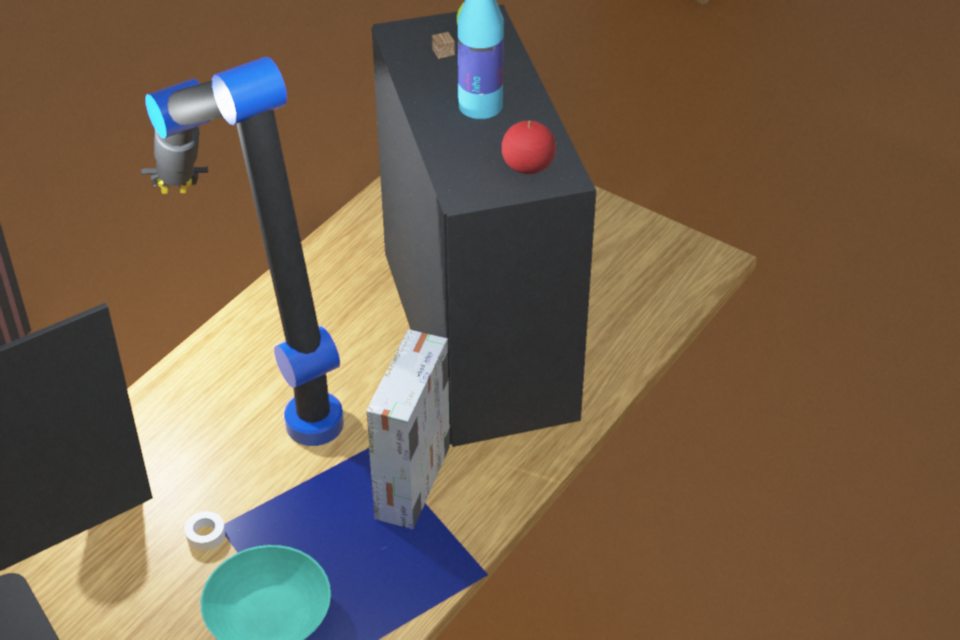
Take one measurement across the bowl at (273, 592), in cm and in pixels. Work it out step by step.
Real size ≈ 16.8 cm
Endpoints: (202, 592), (329, 592)
Size in pixels = 329 - 202 = 127 px
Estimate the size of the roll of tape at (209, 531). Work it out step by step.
Real size ≈ 5.4 cm
Endpoints: (185, 531), (224, 531)
Size in pixels = 224 - 185 = 39 px
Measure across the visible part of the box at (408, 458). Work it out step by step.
Real size ≈ 27.2 cm
Endpoints: (406, 334), (410, 527)
Size in pixels = sqrt((410 - 406)^2 + (527 - 334)^2) = 193 px
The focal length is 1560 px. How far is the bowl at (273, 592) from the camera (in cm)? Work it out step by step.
Distance = focal length * real size / size in pixels = 1560 * 16.8 / 127 = 206.4 cm
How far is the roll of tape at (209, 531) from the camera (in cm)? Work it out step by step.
Distance = focal length * real size / size in pixels = 1560 * 5.4 / 39 = 216.0 cm
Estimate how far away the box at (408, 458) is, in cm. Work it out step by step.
Distance = focal length * real size / size in pixels = 1560 * 27.2 / 193 = 219.9 cm
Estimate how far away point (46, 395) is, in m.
1.838
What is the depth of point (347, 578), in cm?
211.8
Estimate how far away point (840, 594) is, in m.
2.857
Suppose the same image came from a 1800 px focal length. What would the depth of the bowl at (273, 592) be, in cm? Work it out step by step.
Distance = focal length * real size / size in pixels = 1800 * 16.8 / 127 = 238.1 cm
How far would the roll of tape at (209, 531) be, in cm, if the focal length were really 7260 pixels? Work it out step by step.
Distance = focal length * real size / size in pixels = 7260 * 5.4 / 39 = 1005.2 cm
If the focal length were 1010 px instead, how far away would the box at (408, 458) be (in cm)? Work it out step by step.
Distance = focal length * real size / size in pixels = 1010 * 27.2 / 193 = 142.3 cm
